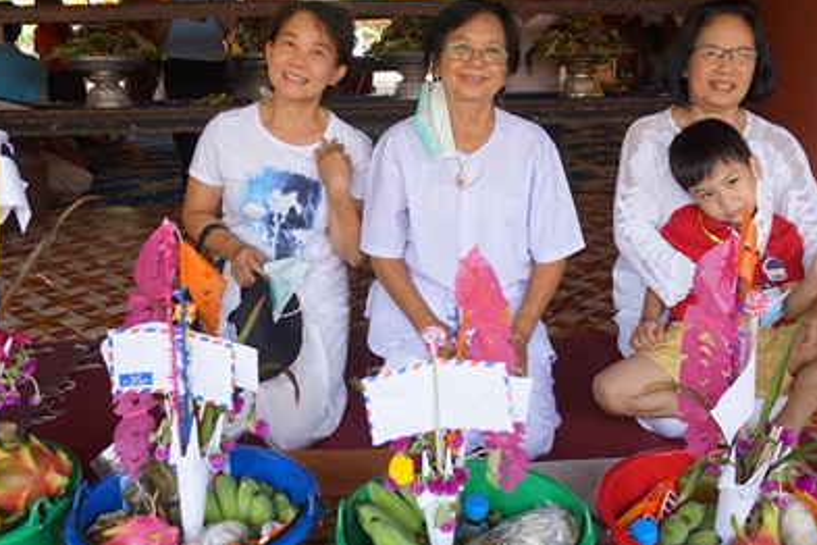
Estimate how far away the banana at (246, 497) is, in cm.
131.1
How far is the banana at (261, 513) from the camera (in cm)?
130.1
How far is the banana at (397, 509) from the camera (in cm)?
126.0
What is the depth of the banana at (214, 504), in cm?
131.6
